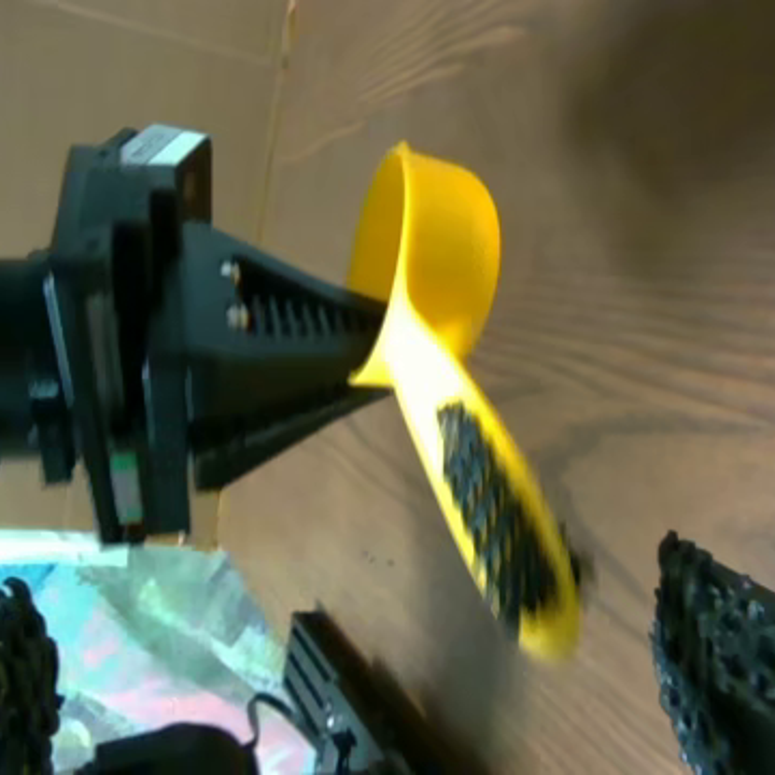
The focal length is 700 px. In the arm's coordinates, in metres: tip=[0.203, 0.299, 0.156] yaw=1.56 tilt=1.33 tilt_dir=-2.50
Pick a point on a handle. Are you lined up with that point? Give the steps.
Handle: pixel (491, 496)
Going straight down, the gripper lands: right of the picture
Error right in the picture: about 0.009 m (measured parallel to the ground, though from here the point appears left of the landing spot)
Error up in the picture: about 0.021 m
Picture right, in the arm's axes = (cos(yaw), sin(yaw)) = (cos(1.56), sin(1.56)) = (0.011, 1.000)
Picture up, in the arm's axes = (-sin(yaw), cos(yaw)) = (-1.000, 0.011)
Move = error right * picture right + error up * picture up = 0.009 * (0.011, 1.000) + 0.021 * (-1.000, 0.011) = (-0.021, 0.009) m
New position = tip + move = (0.203, 0.299) + (-0.021, 0.009) = (0.182, 0.308) m
Length of the move = sqrt((-0.021)^2 + 0.009^2) = 0.023 m
Lined up (within 0.02 m)? 0.023 >= 0.02, so no
